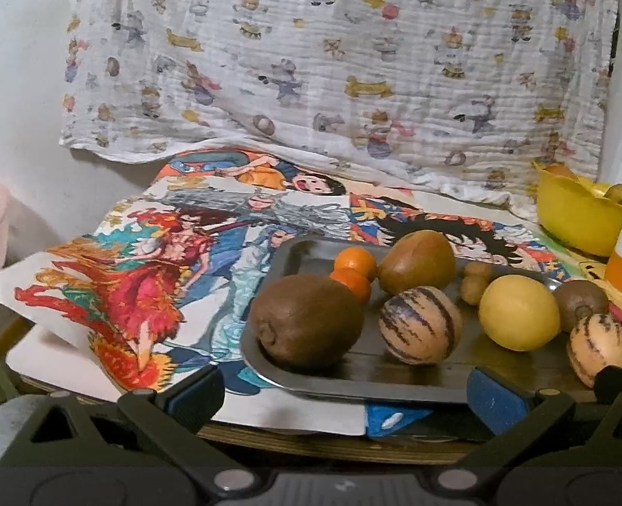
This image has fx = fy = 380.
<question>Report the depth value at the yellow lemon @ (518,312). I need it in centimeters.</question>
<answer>Around 23.2 cm</answer>
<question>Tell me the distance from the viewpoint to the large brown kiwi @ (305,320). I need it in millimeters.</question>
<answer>Around 193 mm</answer>
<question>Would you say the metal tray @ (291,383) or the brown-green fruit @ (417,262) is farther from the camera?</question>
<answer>The brown-green fruit</answer>
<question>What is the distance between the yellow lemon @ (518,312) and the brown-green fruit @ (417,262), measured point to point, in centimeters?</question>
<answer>Around 8.7 cm</answer>
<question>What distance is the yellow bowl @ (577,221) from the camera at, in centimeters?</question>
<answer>Around 44.0 cm</answer>
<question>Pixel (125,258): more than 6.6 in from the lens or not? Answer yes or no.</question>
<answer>Yes</answer>
